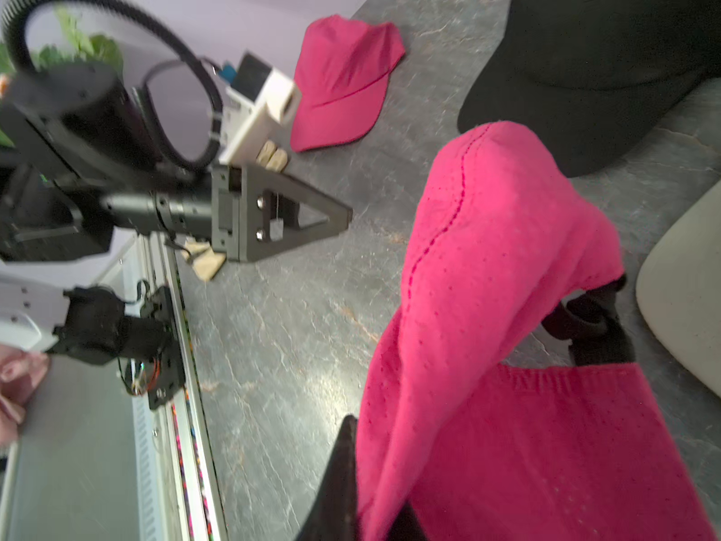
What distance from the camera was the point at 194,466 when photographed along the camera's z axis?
0.399 metres

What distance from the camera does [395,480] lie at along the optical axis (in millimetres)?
67

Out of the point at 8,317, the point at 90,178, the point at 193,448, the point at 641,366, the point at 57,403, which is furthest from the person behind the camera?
the point at 57,403

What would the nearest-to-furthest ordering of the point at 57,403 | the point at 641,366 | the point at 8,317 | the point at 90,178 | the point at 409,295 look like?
the point at 409,295, the point at 90,178, the point at 641,366, the point at 8,317, the point at 57,403

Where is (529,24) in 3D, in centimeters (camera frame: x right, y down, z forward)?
(15.4, -20.9, 27.2)

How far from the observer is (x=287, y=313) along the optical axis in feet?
1.326

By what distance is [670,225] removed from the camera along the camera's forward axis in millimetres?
244

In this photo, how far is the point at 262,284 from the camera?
44.4 centimetres

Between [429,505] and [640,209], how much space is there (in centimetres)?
28.0

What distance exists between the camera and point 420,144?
389 millimetres

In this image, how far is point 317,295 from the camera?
389 millimetres

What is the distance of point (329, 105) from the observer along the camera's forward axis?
1.497 ft

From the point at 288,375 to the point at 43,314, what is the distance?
0.301 meters

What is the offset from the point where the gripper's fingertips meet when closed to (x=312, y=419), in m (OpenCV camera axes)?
(-0.053, 0.106, 0.243)

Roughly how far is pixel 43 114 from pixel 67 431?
2.137 feet

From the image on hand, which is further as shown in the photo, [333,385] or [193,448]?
[193,448]

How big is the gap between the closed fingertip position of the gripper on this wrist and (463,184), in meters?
0.088

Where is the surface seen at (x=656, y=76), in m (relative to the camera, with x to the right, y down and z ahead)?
(0.241, -0.147, 0.244)

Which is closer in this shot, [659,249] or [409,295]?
[409,295]

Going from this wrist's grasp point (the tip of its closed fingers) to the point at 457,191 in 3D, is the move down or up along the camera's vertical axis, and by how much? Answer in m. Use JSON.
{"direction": "up", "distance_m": 0.075}

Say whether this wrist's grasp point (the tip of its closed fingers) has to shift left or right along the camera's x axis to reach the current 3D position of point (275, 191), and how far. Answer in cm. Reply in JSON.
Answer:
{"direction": "left", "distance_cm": 5.9}

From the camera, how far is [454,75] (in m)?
0.398

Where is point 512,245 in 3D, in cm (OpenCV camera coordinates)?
(4.7, -0.7, 9.5)

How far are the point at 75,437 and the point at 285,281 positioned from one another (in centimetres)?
49.7

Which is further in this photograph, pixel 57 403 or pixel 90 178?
pixel 57 403

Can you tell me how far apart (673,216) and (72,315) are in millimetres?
647

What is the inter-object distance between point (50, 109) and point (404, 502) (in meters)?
0.241
